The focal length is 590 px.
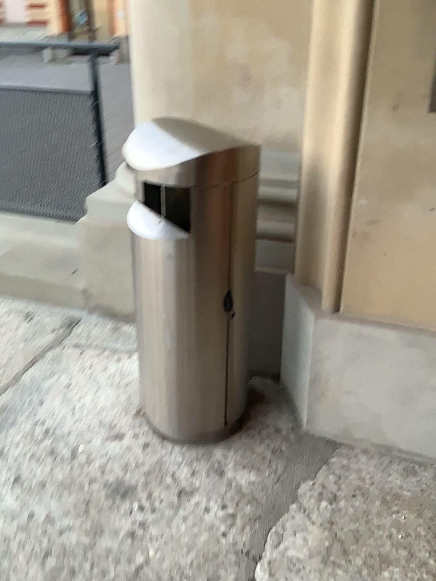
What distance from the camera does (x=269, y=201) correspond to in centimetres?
213

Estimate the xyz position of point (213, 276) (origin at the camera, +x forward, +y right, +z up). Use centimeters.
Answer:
(174, -1, 4)

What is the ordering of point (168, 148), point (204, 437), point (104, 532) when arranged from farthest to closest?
point (204, 437), point (104, 532), point (168, 148)

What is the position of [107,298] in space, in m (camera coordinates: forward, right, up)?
(2.75, -0.52, -0.04)

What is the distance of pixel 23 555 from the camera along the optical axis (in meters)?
1.67

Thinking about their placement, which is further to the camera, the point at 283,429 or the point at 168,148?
the point at 283,429

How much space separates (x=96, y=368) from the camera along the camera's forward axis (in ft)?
7.98

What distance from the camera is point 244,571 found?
1.63 metres

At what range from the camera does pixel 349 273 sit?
1.82 metres

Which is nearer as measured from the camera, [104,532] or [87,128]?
[104,532]

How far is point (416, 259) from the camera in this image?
172 cm

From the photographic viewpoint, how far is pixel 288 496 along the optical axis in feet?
6.12

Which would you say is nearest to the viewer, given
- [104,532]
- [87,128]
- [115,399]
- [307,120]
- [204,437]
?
[104,532]

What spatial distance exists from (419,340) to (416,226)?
36 centimetres

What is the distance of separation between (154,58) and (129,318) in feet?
3.74

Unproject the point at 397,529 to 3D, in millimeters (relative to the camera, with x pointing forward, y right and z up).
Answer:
(1754, 521, -696)

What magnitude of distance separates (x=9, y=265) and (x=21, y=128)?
72 cm

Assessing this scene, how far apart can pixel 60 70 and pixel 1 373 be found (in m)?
1.47

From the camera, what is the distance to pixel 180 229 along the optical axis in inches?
68.8

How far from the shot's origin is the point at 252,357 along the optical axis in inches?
90.8

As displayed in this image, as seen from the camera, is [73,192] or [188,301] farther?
[73,192]

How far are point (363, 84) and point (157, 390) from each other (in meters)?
1.15

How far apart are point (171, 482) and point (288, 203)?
104 centimetres
